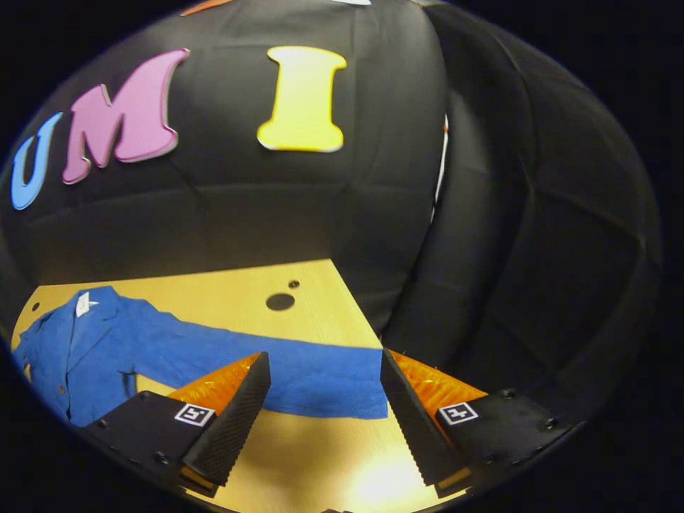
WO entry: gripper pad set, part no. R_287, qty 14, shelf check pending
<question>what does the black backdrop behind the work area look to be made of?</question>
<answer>It looks like black fabric, with visible fold creases.</answer>
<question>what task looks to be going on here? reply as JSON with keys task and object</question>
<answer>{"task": "handling or folding clothing", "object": "blue long-sleeved garment"}</answer>
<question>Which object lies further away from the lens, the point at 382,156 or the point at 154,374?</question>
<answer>point at 382,156</answer>
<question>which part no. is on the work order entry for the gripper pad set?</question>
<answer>The part number is R_287.</answer>
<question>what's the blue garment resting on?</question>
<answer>It's lying on the light wood-look table.</answer>
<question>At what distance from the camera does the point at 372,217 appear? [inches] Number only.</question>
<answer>21.7</answer>
